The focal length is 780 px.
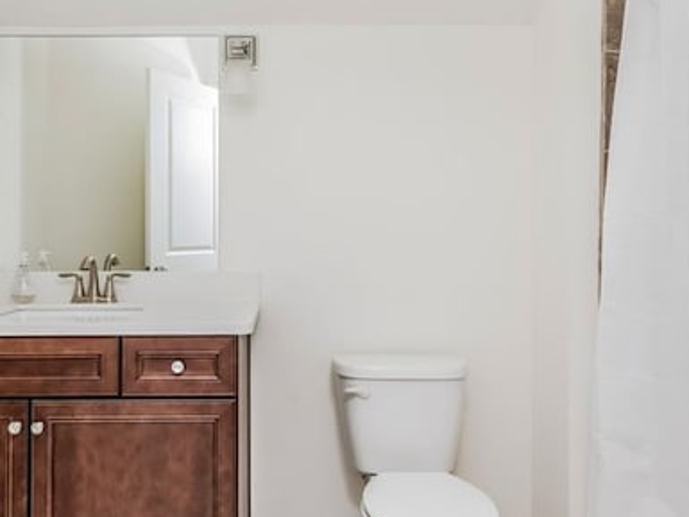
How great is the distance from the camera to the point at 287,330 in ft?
8.34

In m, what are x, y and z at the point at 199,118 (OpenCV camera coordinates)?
(-0.47, -0.46, 2.50)

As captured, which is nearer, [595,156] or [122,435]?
[122,435]

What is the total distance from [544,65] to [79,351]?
1603 millimetres

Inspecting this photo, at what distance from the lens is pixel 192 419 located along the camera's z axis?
6.18 ft

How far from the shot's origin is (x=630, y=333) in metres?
2.01

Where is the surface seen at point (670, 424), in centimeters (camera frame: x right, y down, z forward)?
(76, 39, 193)

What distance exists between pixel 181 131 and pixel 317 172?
0.46m

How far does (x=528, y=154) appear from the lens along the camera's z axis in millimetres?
2584

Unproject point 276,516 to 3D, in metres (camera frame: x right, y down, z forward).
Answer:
(-0.22, 0.84, 2.57)

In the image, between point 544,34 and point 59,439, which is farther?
point 544,34

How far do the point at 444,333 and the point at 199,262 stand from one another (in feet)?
2.71

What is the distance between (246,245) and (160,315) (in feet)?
1.41

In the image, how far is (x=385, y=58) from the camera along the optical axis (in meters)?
2.55

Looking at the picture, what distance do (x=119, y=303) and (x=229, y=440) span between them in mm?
776

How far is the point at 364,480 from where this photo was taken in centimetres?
251

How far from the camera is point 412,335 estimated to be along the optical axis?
2572 mm

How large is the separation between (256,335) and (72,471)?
2.68ft

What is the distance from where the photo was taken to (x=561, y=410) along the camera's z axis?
91.7 inches

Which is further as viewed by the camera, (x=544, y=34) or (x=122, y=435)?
(x=544, y=34)

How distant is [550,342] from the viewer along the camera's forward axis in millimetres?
2423
